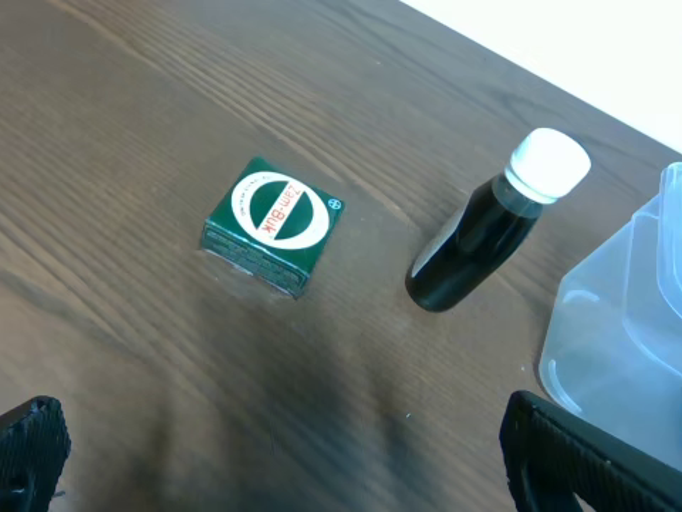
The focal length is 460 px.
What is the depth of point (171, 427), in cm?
20.0
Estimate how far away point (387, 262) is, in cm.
29.2
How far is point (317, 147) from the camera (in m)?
0.342
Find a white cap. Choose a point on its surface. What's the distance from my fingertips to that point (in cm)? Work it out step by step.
Where the fingertips would meet: at (269, 421), depth ≈ 9.5 cm
White cap: at (549, 165), depth ≈ 20.2 cm
Ahead = object depth - fingertip depth = 20.2 - 9.5 = 10.7 cm
Right of the fingertips ≈ 12.2 cm
Down from the fingertips ≈ -7.4 cm
Total distance = √(ahead² + right² + down²) = √(10.7² + 12.2² + (-7.4)²) = 17.8 cm
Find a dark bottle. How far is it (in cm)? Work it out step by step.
Pixel: (486, 229)
Opposite edges: (418, 303), (571, 139)
Apparent size = √((571 - 418)² + (303 - 139)²) = 224 px
Actual size ≈ 11.6 cm
Depth = focal length × actual size / apparent size = 460 × 11.6 / 224 = 23.8 cm
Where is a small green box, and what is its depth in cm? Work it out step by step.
Pixel: (267, 228)
Opposite edges: (223, 199), (321, 251)
Apparent size = √((321 - 223)² + (251 - 199)²) = 111 px
Actual size ≈ 6.0 cm
Depth = focal length × actual size / apparent size = 460 × 6.0 / 111 = 24.9 cm
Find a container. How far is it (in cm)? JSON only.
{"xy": [631, 367], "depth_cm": 22.3}
